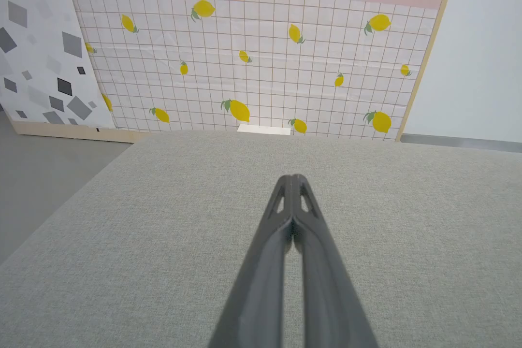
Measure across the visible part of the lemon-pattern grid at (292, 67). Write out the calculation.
True size ≈ 126.5 cm
Endpoints: (91, 60), (418, 72)
Apparent size = sqrt((418 - 91)^2 + (72 - 60)^2) = 327 px
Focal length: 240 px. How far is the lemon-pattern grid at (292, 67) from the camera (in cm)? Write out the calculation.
Depth = focal length * true size / apparent size = 240 * 126.5 / 327 = 92.8 cm
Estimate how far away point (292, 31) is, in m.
0.81
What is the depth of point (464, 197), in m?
0.34
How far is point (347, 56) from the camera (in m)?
0.85
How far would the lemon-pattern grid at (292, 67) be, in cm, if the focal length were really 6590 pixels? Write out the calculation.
Depth = focal length * true size / apparent size = 6590 * 126.5 / 327 = 2549.3 cm
